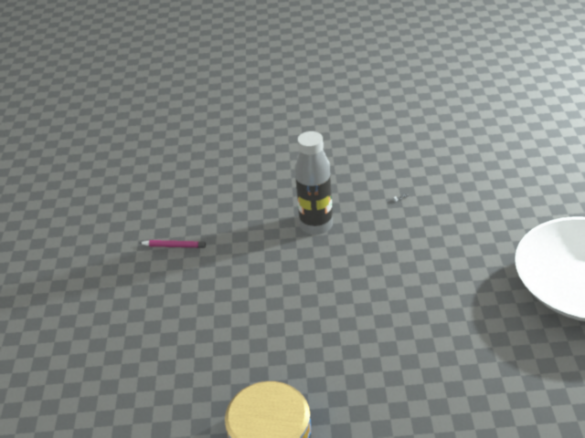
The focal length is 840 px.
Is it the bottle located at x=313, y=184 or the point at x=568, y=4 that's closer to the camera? the bottle located at x=313, y=184
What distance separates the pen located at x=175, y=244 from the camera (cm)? about 107.6cm
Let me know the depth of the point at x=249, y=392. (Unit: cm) about 85.5cm
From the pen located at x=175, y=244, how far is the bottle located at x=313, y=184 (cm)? about 19.9cm
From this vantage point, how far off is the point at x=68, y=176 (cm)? about 121.4cm
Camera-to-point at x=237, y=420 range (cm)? about 83.1cm
